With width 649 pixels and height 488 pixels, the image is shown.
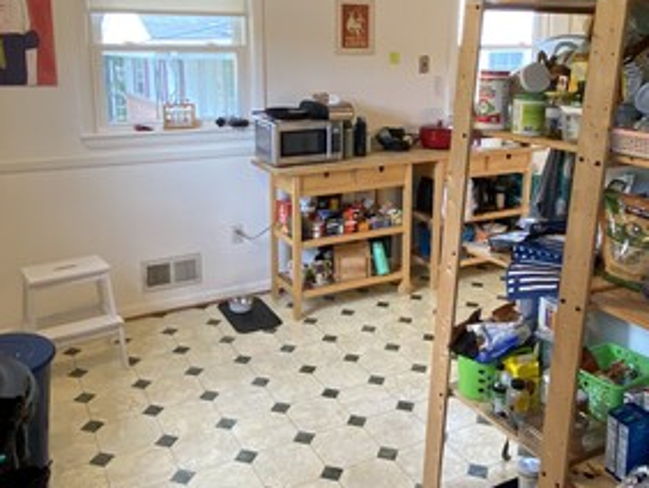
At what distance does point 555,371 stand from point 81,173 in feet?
8.76

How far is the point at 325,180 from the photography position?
3614 mm

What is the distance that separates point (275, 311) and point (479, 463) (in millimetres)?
1639

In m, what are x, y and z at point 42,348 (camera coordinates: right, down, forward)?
(-0.94, 0.34, 2.28)

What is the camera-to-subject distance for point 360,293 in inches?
160

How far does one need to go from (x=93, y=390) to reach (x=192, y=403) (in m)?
0.49

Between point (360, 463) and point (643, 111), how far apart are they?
1676mm

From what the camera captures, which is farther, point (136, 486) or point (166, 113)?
point (166, 113)

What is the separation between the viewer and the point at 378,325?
3.65m

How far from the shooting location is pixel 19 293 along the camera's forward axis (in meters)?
3.49

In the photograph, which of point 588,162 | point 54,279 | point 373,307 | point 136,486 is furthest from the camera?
point 373,307

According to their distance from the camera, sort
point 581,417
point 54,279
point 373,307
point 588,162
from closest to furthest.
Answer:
point 588,162, point 581,417, point 54,279, point 373,307

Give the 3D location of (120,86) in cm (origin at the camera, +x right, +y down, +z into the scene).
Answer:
(-110, -88, 347)

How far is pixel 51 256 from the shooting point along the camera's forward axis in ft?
11.5

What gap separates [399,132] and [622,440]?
8.93 feet

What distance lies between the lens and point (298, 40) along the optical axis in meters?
3.78

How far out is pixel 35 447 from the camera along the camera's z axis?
2.12 metres

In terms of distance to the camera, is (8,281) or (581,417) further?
(8,281)

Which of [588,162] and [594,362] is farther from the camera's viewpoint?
[594,362]

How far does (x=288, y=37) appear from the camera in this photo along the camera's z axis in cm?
375

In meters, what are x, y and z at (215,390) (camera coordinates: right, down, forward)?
(-0.49, 0.64, 3.05)

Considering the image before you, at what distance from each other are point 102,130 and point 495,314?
234cm

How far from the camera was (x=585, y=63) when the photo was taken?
167 centimetres
